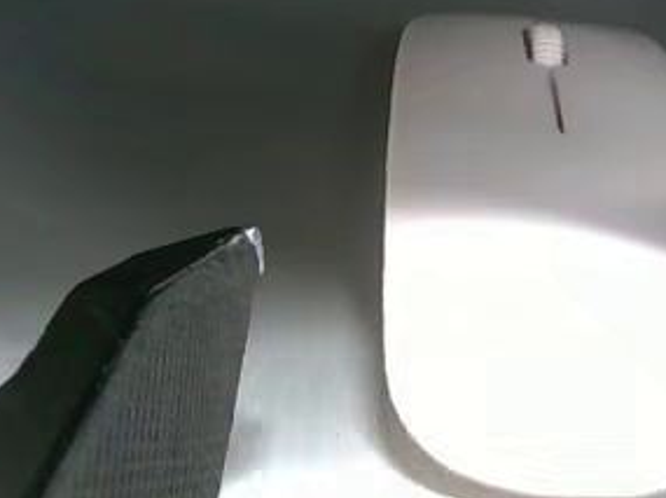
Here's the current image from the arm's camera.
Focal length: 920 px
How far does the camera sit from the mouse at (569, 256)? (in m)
0.132m

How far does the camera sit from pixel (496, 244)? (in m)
0.134m

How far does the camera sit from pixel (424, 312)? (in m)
0.126m

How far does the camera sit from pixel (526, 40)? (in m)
0.170m

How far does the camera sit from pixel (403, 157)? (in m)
0.146m

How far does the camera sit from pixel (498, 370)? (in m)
0.120m

